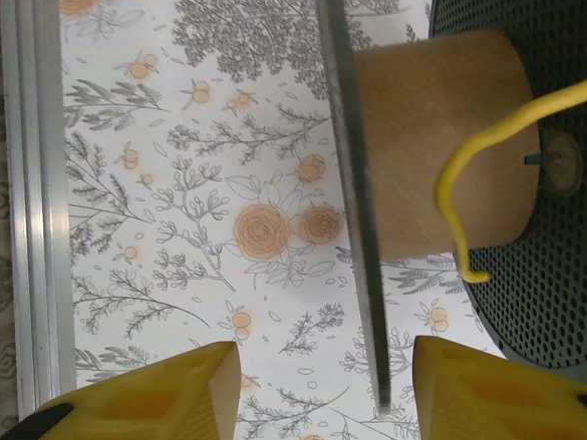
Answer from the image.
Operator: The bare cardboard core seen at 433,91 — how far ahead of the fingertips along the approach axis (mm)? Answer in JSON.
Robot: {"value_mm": 63}
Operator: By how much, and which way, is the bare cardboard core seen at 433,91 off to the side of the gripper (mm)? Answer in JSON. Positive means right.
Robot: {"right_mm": 37}
